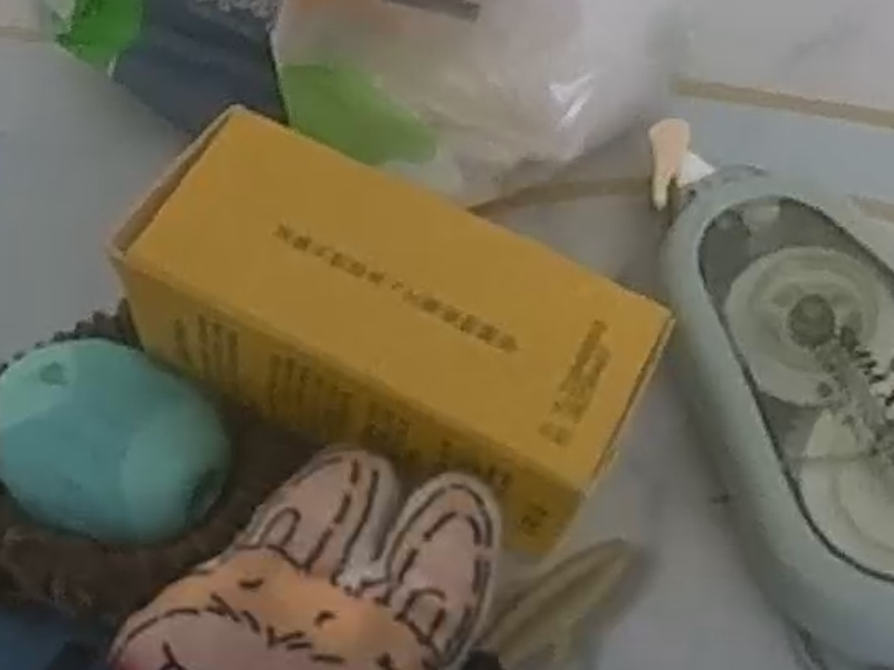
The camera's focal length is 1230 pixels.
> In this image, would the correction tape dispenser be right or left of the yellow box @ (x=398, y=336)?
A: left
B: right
B: right
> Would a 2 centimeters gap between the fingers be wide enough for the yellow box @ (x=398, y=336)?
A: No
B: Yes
A: No
